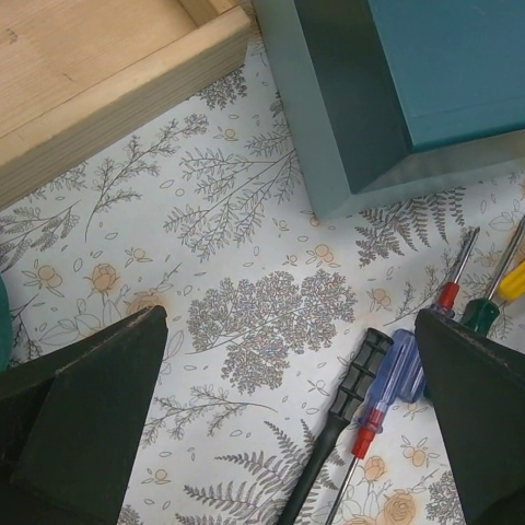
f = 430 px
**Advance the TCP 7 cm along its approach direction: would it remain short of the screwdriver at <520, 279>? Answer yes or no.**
Yes.

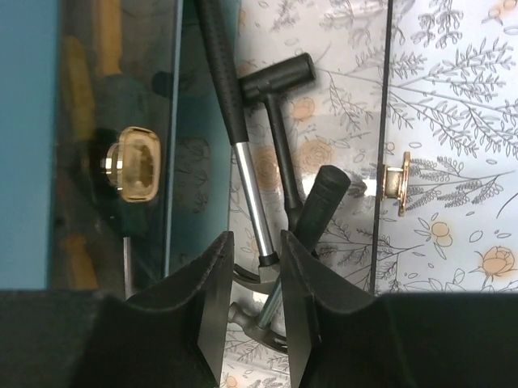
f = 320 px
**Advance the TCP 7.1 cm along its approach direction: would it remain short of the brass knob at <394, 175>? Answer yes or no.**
No.

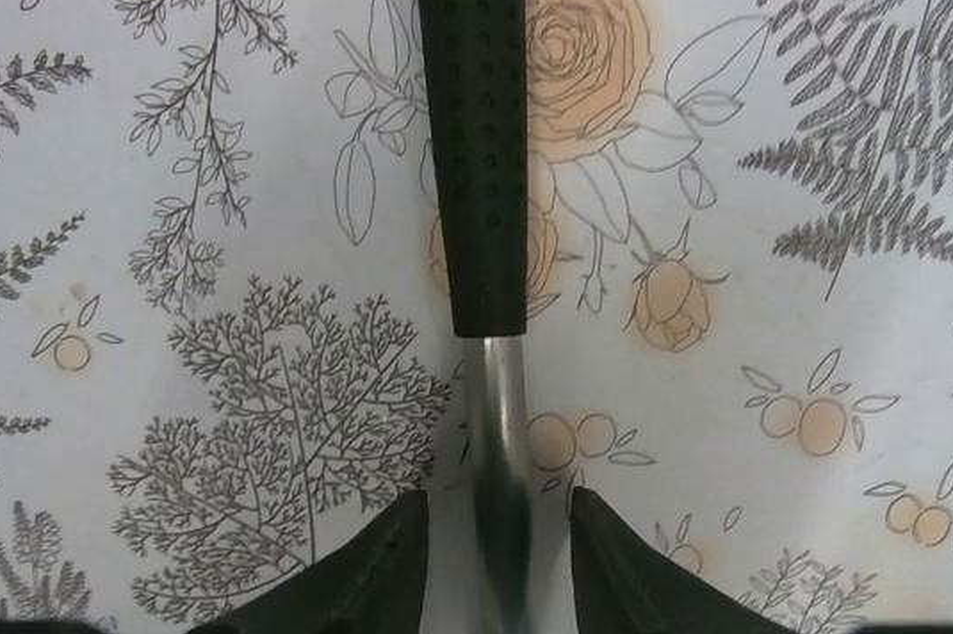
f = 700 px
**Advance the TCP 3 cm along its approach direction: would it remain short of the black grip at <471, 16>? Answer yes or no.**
Yes.

